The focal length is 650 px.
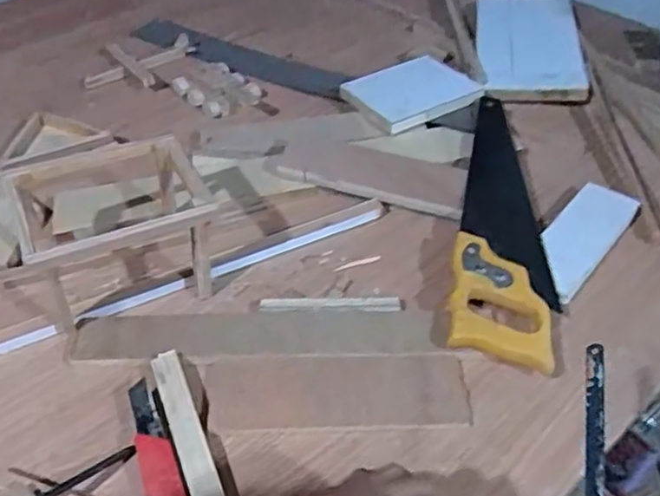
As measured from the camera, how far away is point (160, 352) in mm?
602

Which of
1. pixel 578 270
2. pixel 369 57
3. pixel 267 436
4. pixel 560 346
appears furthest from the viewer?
pixel 369 57

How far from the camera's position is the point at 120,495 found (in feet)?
1.748

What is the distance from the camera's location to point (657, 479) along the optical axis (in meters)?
1.265

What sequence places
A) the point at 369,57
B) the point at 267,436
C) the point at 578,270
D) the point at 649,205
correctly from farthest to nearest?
1. the point at 369,57
2. the point at 649,205
3. the point at 578,270
4. the point at 267,436

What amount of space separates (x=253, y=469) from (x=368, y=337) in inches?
6.13

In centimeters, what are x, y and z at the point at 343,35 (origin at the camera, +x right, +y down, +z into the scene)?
(2.1, -34.8, 106.8)

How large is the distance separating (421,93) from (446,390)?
1.438 feet

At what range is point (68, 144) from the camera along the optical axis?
82.5cm

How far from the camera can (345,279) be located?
68.0cm

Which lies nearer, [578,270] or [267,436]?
[267,436]

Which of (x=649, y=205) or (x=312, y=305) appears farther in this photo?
(x=649, y=205)

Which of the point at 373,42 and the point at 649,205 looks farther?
the point at 373,42

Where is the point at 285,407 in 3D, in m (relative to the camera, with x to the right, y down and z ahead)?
(-0.038, 0.139, 0.564)

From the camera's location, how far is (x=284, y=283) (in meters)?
0.676

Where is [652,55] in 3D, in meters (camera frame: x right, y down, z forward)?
(0.471, -0.281, 0.951)

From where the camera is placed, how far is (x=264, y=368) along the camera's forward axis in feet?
1.933

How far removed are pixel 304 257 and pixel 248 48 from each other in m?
0.471

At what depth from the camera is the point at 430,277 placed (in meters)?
0.685

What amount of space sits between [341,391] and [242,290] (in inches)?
6.45

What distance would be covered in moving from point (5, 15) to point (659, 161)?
1027 mm

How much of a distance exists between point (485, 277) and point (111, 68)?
25.96 inches

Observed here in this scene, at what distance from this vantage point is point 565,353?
0.604m
